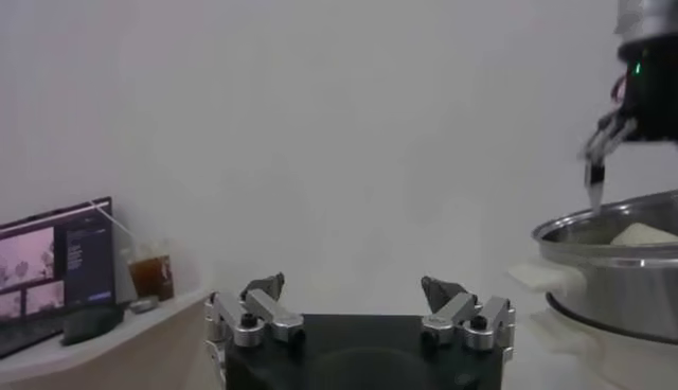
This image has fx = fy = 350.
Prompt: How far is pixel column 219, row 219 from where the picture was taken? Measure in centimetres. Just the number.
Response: 79.8

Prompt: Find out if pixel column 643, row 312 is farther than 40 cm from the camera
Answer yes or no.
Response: No

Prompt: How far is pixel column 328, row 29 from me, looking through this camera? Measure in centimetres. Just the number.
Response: 77.2

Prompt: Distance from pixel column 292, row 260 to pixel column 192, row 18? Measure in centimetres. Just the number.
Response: 61.4

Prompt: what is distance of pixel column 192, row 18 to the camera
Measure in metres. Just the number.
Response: 0.820

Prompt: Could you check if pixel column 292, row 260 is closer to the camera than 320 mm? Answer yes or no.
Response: No

